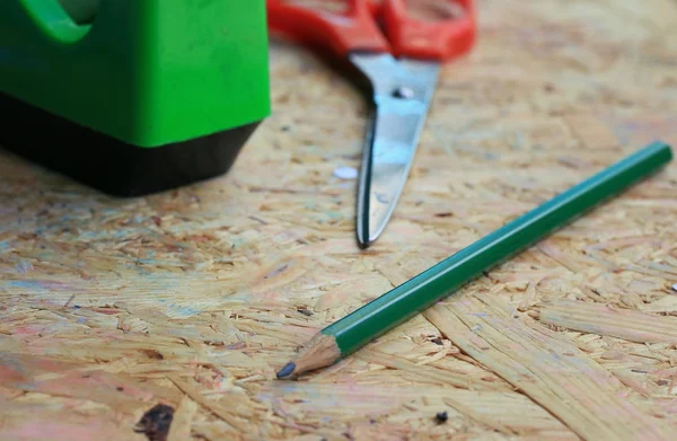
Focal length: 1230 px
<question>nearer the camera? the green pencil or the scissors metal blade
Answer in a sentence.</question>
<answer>The green pencil is nearer.</answer>
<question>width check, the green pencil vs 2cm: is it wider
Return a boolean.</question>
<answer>false</answer>
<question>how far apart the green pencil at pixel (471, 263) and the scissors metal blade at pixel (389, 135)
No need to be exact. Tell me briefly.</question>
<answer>About 8cm apart.</answer>
